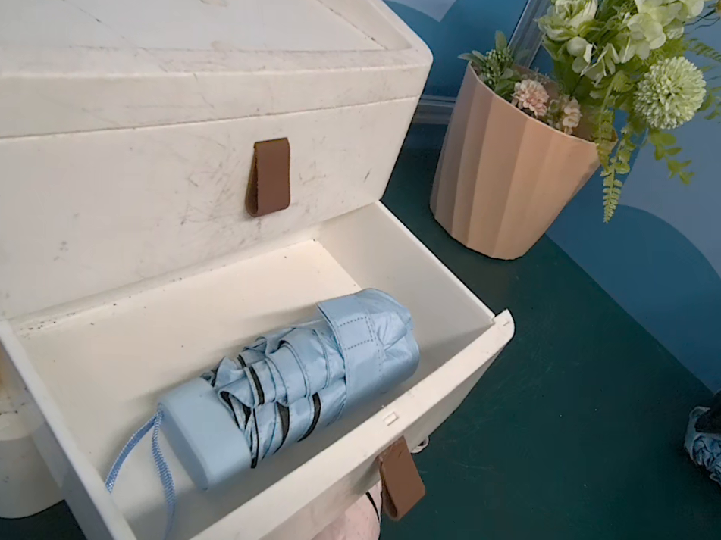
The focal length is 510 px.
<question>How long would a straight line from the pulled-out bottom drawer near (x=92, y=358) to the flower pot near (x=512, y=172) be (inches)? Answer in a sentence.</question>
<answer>Between the pulled-out bottom drawer near (x=92, y=358) and the flower pot near (x=512, y=172), the distance is 17.0 in.</answer>
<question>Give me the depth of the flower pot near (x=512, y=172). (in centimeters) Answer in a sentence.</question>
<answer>Looking through the camera, the flower pot near (x=512, y=172) is about 56.1 cm away.</answer>
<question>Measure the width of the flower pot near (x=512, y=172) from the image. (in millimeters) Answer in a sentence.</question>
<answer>Width-wise, the flower pot near (x=512, y=172) comes in at 155 mm.</answer>
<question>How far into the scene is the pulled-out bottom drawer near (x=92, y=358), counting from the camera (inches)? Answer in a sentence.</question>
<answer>Looking through the camera, the pulled-out bottom drawer near (x=92, y=358) is about 10.9 in away.</answer>
